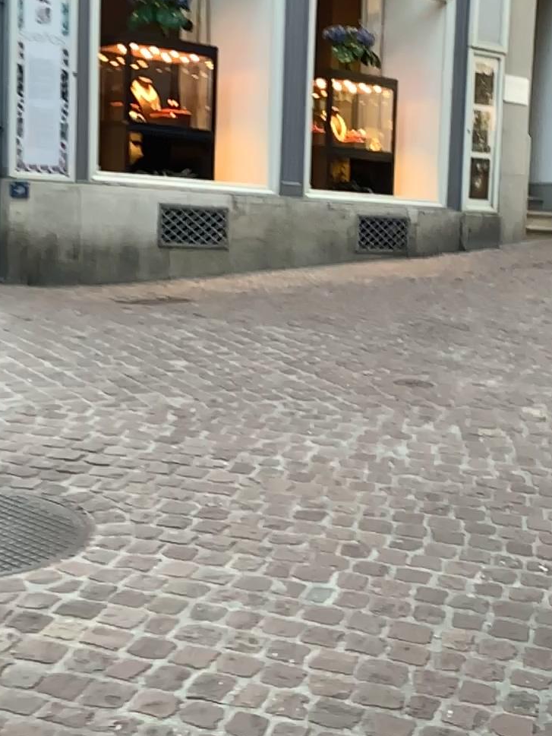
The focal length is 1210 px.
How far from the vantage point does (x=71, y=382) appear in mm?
5003

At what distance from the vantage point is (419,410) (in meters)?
4.96

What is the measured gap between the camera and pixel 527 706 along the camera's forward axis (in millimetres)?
2637

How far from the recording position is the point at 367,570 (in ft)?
10.9

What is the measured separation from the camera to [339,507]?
3.80 metres

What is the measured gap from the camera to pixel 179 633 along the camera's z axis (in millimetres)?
2892

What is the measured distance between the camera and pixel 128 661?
2738mm

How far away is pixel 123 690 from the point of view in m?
2.61

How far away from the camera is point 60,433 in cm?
435
